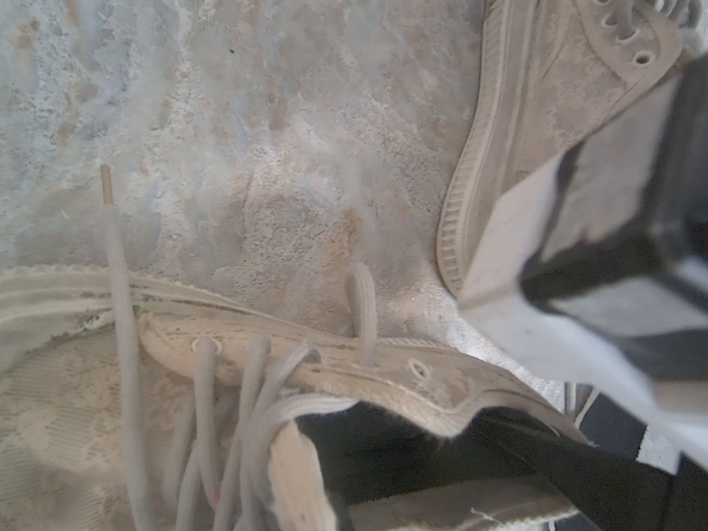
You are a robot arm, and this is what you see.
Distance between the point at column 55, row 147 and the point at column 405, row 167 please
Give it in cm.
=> Approximately 15.9cm.
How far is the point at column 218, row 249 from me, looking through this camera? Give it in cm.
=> Approximately 16.5cm.
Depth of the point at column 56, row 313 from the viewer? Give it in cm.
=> Approximately 12.1cm.
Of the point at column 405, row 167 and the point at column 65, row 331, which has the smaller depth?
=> The point at column 65, row 331, by the look of it.
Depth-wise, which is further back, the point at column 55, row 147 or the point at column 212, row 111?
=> The point at column 212, row 111 is deeper.
